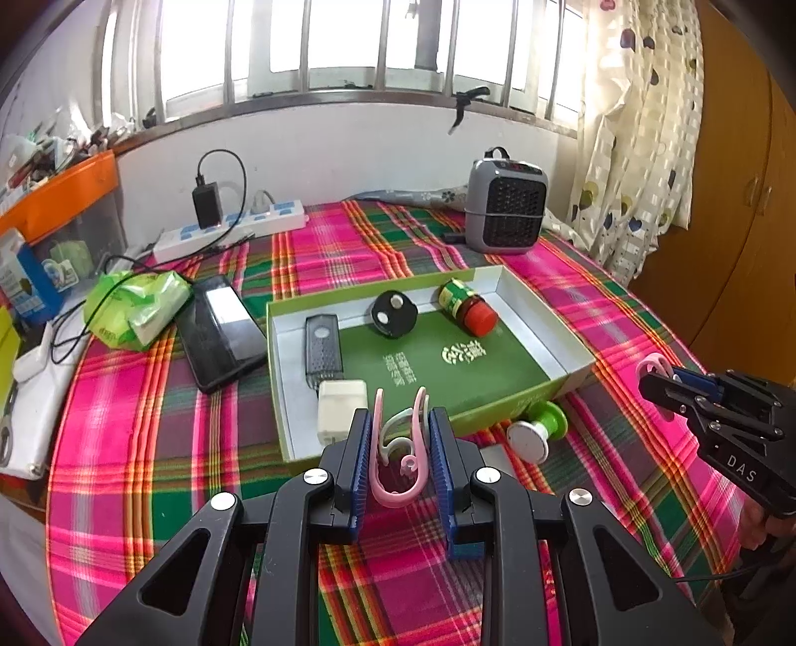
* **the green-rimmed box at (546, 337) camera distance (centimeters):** 26.4
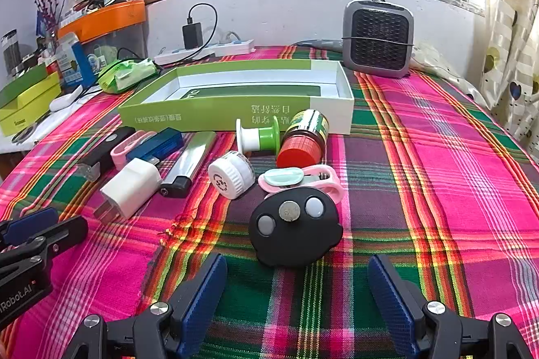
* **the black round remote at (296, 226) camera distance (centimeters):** 11.8
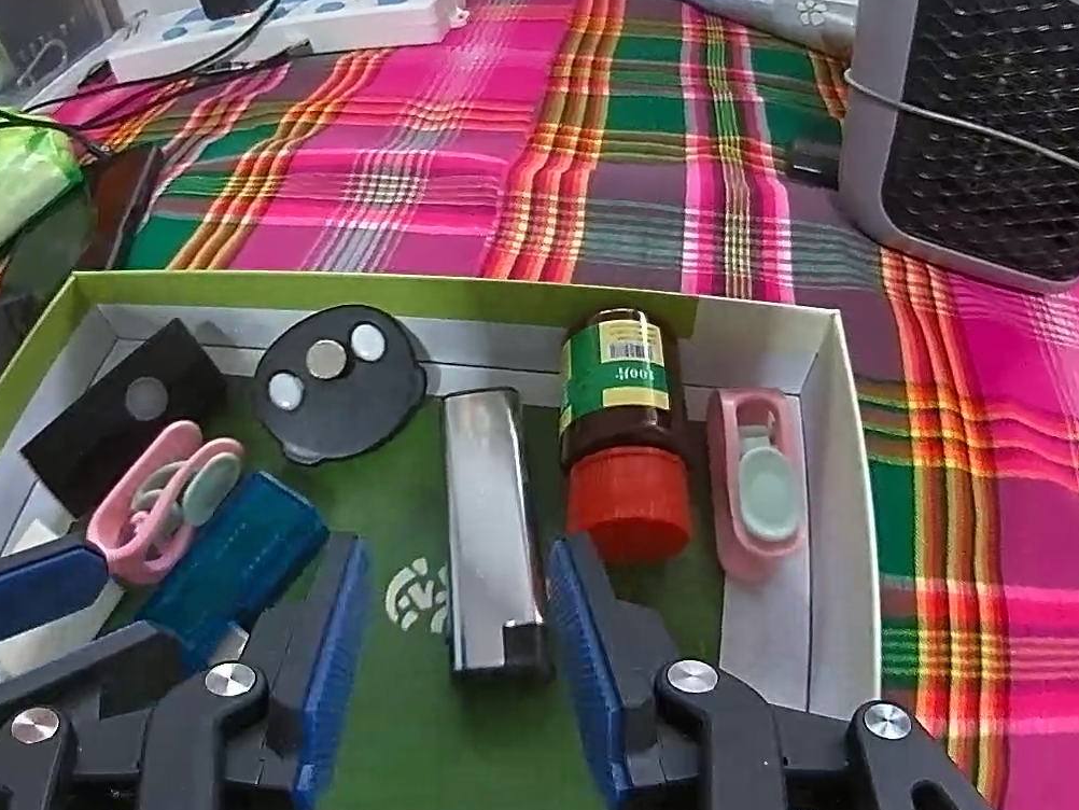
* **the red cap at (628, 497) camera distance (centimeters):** 13.0
